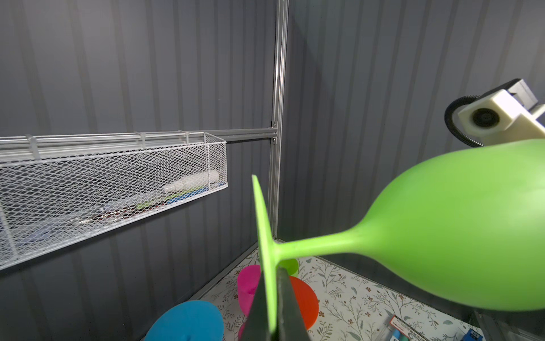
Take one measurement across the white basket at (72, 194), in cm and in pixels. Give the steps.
Real span ≈ 16.3 cm
Opposite edges: (87, 135), (120, 226)
Span in the image = √((120 − 87)² + (226 − 135)²) = 97 px
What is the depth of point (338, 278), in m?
0.669
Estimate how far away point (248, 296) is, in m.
0.405
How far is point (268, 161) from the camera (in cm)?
84.6
